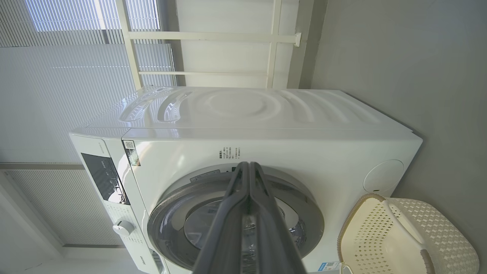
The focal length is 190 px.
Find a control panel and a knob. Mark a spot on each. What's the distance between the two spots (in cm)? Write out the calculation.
Control panel: at (100, 174), depth: about 42.4 cm
Knob: at (122, 227), depth: about 50.0 cm
Gap in the image plane: about 16.1 cm
Depth gap = 50.0 - 42.4 = 7.6 cm
Distance = sqrt(gap in the image plane^2 + depth gap^2) = sqrt(16.1^2 + 7.6^2) = 17.8 cm
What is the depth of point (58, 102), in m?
1.121
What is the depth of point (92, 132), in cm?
38.3
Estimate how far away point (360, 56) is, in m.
0.633
